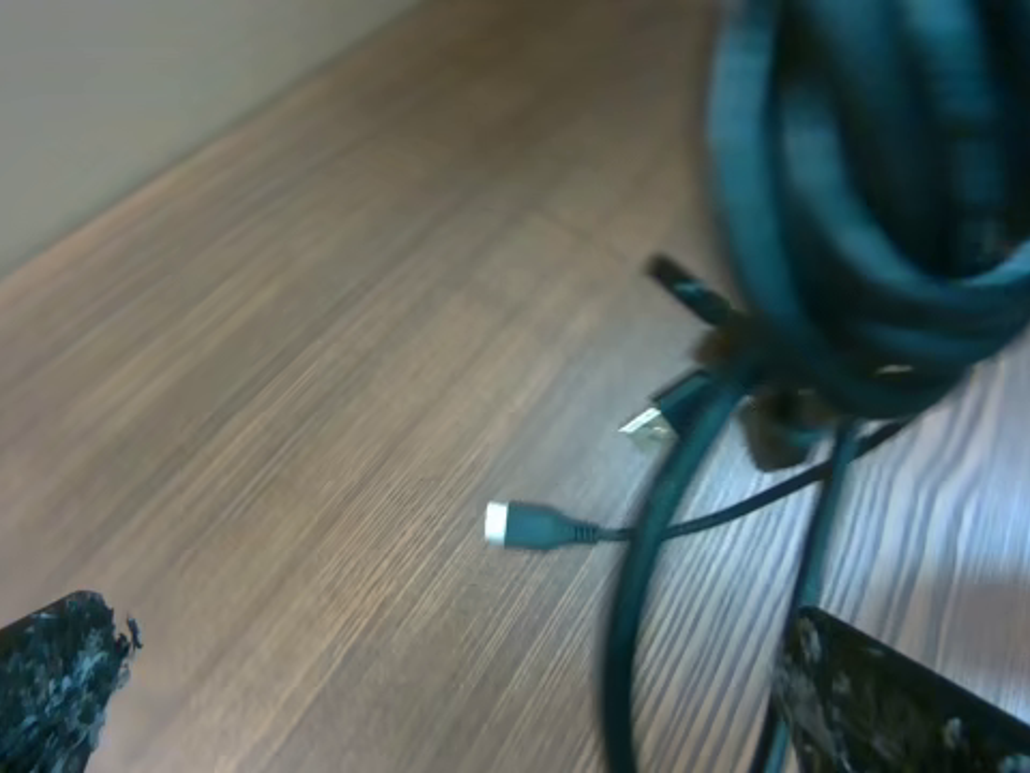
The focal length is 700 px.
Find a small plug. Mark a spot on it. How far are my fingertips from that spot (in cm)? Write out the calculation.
Where the fingertips would meet: at (448, 634), depth ≈ 9.5 cm
Small plug: at (524, 527), depth ≈ 41.3 cm
Forward = object depth - fingertip depth = 41.3 - 9.5 = 31.8 cm
Right of the fingertips ≈ 4.2 cm
Down from the fingertips ≈ 4.8 cm
Distance = √(forward² + right² + down²) = √(31.8² + 4.2² + 4.8²) = 32.4 cm
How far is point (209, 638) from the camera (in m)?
0.368
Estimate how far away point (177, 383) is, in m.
0.466
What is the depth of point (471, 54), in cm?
72.9
